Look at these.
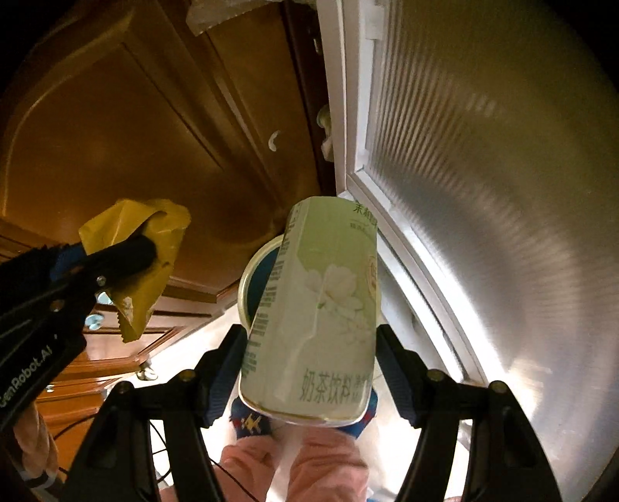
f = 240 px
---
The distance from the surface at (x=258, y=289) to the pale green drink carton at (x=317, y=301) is 38 cm.
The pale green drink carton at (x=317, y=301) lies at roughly 10 cm from the camera.
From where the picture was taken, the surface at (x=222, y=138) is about 18 cm away.
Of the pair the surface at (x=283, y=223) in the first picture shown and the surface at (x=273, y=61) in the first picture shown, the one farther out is the surface at (x=283, y=223) in the first picture shown.
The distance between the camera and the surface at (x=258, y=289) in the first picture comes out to 46 cm.
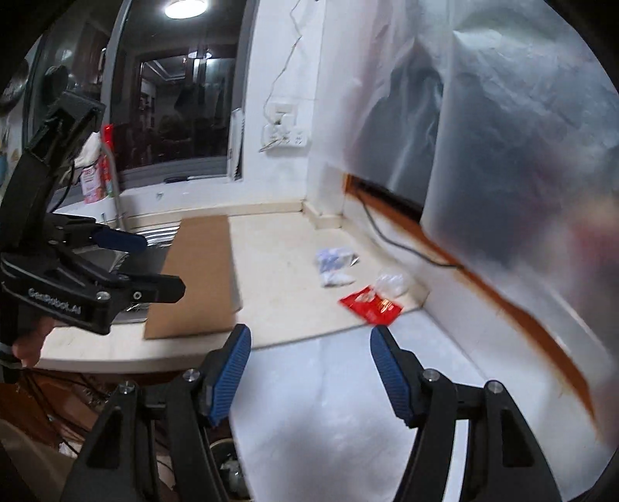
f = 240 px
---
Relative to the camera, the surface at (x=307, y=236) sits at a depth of 68 cm.
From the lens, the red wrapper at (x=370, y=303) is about 43 cm away.
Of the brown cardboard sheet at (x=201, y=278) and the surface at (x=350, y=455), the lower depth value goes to the surface at (x=350, y=455).
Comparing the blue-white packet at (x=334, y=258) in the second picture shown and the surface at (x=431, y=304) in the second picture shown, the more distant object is the blue-white packet at (x=334, y=258) in the second picture shown.
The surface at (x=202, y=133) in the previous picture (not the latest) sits 16 cm from the camera.
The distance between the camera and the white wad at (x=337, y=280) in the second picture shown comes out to 50 cm.
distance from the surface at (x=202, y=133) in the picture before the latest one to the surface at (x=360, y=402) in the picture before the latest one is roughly 21 cm
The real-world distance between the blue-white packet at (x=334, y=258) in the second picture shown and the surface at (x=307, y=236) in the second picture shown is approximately 18 cm.
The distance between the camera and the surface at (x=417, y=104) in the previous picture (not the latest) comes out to 9 cm.
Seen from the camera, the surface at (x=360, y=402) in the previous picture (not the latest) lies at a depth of 8 cm.
